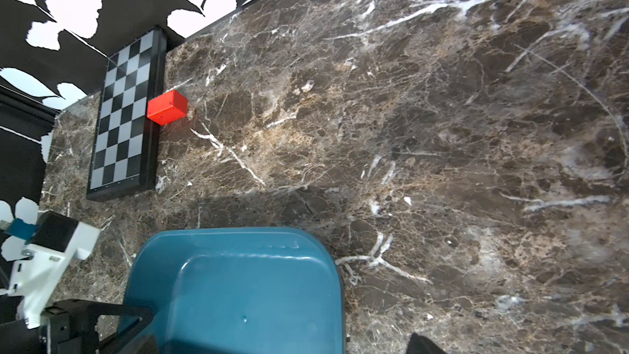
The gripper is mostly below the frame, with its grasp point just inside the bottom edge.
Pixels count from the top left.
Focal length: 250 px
<question>Fingertips: closer than 30cm to the red block?</question>
<answer>no</answer>
